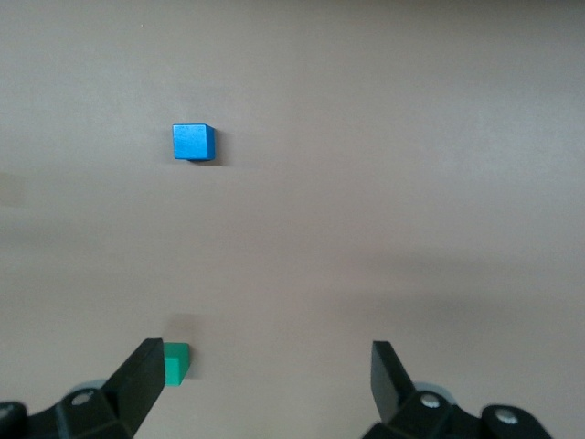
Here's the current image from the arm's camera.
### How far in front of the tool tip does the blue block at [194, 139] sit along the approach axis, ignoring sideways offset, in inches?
14.2

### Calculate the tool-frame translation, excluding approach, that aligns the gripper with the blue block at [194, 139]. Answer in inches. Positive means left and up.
[5.1, 5.3]

